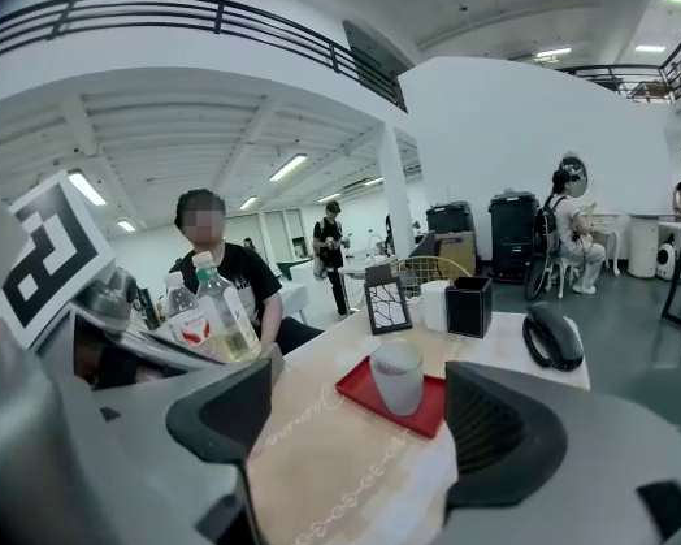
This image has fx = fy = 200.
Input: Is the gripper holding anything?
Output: No, its jaws are open and nothing is gripped between them.
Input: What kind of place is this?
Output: It is a large, white-walled indoor space with an upper level behind railings.
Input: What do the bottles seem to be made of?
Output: Clear plastic
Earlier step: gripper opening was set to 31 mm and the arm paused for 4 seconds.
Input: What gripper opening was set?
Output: 31 mm
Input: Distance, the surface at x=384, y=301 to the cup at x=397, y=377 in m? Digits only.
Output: 0.31
